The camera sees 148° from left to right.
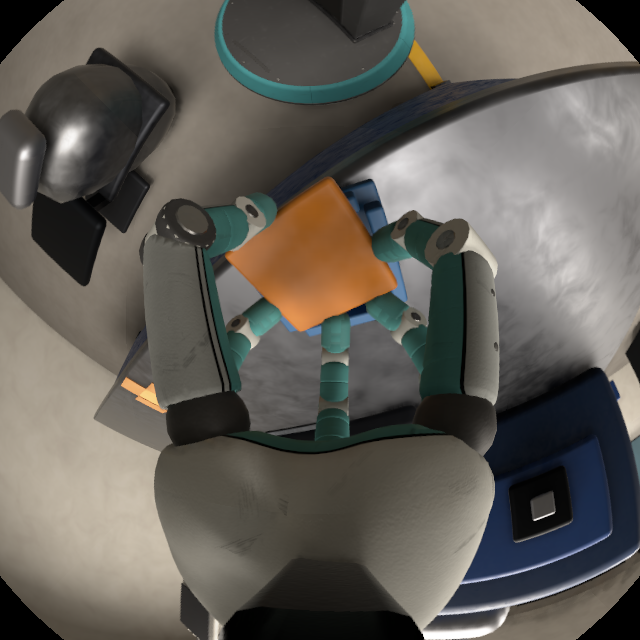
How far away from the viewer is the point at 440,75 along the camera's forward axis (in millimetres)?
520

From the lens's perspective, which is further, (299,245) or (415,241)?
(299,245)

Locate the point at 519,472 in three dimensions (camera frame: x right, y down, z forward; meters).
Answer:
(0.493, 0.377, 0.384)

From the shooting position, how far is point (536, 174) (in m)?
0.136

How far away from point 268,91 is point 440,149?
0.696 metres

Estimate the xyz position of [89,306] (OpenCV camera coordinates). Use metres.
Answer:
(-2.059, -0.121, 1.523)

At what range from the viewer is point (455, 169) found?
0.153 m

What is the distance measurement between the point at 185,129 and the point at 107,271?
116.8cm

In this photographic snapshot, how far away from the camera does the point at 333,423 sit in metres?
0.127

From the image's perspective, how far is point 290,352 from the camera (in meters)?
0.342

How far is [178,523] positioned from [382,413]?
0.513m

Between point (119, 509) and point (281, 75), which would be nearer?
point (281, 75)

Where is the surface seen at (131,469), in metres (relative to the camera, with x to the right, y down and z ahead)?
(-2.435, 1.932, 2.113)

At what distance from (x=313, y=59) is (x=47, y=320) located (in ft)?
12.253

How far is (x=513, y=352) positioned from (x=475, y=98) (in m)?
0.385

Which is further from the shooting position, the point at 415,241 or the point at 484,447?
the point at 415,241

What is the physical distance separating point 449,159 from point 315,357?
11.47 inches

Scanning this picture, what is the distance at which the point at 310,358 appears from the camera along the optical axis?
35.1cm

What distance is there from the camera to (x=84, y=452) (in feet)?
5.544

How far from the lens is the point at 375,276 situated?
0.413ft

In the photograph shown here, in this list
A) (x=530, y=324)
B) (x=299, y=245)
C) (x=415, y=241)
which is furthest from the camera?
(x=530, y=324)

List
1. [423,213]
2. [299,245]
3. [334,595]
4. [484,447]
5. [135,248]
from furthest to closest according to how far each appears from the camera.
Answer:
[135,248], [423,213], [299,245], [484,447], [334,595]

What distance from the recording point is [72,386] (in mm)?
1900
